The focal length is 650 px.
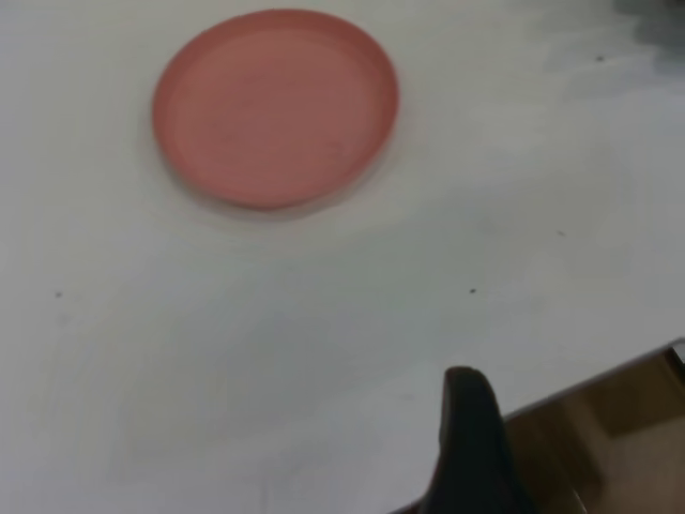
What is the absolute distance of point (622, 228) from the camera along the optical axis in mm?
486

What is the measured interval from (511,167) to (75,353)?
0.348m

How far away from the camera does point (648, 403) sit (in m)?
1.342

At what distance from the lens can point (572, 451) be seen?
4.291 ft

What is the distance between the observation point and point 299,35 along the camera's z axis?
57.5cm

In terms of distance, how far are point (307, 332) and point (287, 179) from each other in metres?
0.128

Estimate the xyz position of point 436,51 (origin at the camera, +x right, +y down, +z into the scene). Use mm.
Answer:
(74, -183, 567)

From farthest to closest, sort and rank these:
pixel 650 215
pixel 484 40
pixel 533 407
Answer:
pixel 484 40 → pixel 650 215 → pixel 533 407

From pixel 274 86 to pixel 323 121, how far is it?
0.185 feet

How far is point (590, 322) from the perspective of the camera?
0.454 metres

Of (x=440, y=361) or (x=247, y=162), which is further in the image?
(x=247, y=162)

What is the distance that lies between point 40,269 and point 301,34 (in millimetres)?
290

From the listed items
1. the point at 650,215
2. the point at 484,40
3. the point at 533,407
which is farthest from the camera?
the point at 484,40

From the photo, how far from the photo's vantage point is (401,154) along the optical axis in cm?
52.1

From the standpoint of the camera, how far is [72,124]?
54.4cm

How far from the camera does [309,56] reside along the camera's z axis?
566 millimetres

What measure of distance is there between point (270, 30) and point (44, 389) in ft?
1.133

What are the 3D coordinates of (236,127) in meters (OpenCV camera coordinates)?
(-0.093, -0.112, 0.535)

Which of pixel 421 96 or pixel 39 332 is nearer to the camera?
pixel 39 332

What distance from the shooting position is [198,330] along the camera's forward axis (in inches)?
18.11

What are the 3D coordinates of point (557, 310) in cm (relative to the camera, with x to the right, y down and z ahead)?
(14.4, 3.1, 45.9)

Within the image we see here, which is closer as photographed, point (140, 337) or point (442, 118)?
point (140, 337)

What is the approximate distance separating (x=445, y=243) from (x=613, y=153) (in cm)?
15.5
